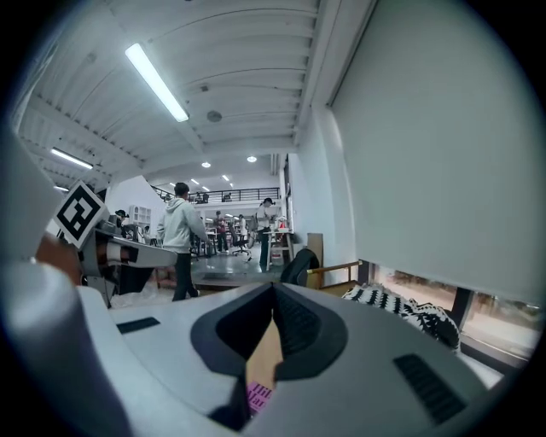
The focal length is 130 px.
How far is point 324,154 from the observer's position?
1.201 m

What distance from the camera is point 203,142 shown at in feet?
6.965

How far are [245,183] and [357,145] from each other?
12.252 ft

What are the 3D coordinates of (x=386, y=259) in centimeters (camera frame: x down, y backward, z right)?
(26.4, -70.7, 75.5)

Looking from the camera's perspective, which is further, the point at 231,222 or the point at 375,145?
the point at 231,222

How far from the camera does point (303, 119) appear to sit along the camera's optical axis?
1645 millimetres

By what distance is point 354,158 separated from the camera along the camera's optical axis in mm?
1005

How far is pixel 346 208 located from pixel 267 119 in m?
1.903

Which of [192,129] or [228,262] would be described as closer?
[192,129]

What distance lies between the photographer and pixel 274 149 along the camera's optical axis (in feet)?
7.561

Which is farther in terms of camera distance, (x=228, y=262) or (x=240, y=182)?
(x=240, y=182)

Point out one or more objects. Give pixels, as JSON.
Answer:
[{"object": "book", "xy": [258, 397]}]

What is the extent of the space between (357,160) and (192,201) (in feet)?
15.405

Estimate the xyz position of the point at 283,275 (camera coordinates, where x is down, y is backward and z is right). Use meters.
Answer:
(0.572, -1.287, 0.071)

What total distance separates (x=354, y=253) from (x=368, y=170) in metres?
0.744

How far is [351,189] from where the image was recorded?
1124 mm

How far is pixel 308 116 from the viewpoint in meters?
1.512

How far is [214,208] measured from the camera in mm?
3888
